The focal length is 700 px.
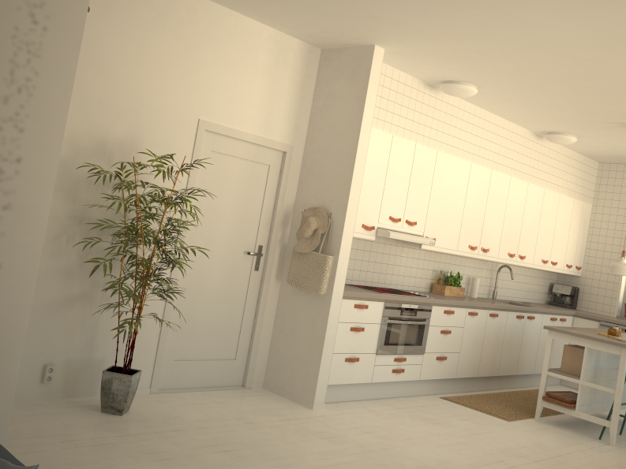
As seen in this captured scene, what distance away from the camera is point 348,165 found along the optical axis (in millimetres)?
5516

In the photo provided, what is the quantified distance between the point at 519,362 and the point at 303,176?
3608mm

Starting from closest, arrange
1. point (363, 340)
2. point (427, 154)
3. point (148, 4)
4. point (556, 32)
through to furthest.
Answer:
1. point (556, 32)
2. point (148, 4)
3. point (363, 340)
4. point (427, 154)

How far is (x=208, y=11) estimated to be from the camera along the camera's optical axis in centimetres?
509

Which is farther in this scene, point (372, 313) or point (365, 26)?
point (372, 313)

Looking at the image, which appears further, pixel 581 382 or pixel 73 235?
pixel 581 382

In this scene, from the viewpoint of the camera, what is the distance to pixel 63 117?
267 cm

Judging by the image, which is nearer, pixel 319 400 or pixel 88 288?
pixel 88 288

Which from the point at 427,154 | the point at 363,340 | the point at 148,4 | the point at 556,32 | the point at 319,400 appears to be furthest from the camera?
the point at 427,154

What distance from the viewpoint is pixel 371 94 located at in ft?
18.1

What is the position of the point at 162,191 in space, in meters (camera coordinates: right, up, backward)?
(-0.91, 0.26, -4.27)

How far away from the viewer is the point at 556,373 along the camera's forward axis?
20.7 ft

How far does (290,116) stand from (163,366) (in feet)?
7.27

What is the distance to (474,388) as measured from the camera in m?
7.28

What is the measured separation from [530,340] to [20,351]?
20.9ft

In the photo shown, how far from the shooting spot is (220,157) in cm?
537

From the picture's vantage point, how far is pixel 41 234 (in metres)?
2.67

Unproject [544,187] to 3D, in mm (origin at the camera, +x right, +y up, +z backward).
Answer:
(2740, 560, -8192)

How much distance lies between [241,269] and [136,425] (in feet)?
5.32

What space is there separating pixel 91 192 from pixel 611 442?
4.63 m

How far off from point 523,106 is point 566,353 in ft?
7.77

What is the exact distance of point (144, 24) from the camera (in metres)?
4.75

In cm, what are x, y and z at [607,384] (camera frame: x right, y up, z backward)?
(277, -141, -656)
